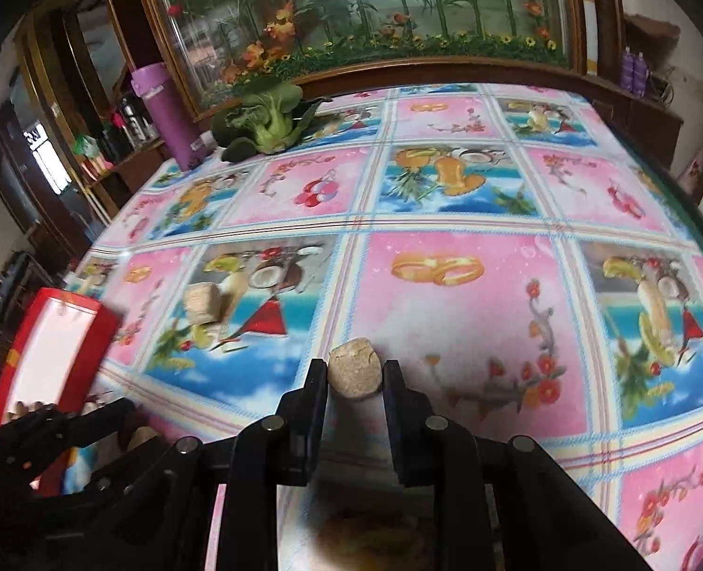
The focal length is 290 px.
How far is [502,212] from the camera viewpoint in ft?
0.59

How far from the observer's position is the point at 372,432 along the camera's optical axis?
0.11 metres

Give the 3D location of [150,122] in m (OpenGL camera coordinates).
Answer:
(-1.137, 0.930, -1.142)

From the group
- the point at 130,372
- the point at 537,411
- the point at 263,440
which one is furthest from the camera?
the point at 130,372

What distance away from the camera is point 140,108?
111.5 cm

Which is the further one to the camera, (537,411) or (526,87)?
(526,87)

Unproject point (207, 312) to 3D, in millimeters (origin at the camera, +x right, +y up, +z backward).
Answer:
(-87, -16, -159)

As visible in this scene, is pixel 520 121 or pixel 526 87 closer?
pixel 520 121

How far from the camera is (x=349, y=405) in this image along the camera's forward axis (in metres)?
0.12

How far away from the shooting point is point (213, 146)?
1.510 feet

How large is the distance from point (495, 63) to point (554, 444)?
121.0 cm

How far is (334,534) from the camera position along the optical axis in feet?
0.28

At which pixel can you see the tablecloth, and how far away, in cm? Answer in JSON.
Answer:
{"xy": [452, 304], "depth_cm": 14.4}

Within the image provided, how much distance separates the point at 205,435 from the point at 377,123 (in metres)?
0.37

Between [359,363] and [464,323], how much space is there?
0.190 ft

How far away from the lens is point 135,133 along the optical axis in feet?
3.85

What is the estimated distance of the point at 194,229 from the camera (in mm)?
260

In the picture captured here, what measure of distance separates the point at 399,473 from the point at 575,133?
0.41 m
